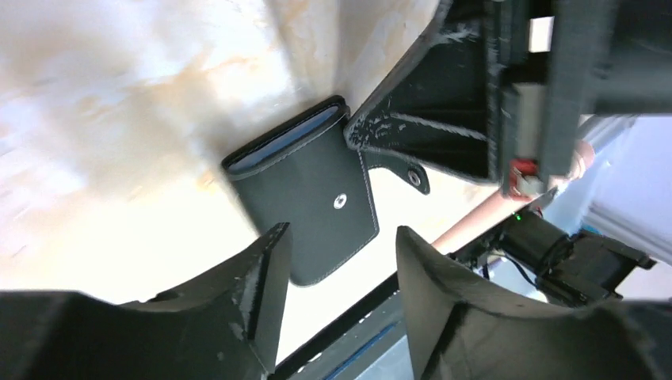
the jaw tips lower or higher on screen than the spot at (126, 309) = higher
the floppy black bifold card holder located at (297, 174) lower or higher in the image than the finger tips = higher
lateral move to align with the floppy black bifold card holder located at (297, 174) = 22 mm to the left
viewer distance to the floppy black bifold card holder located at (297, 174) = 174 mm
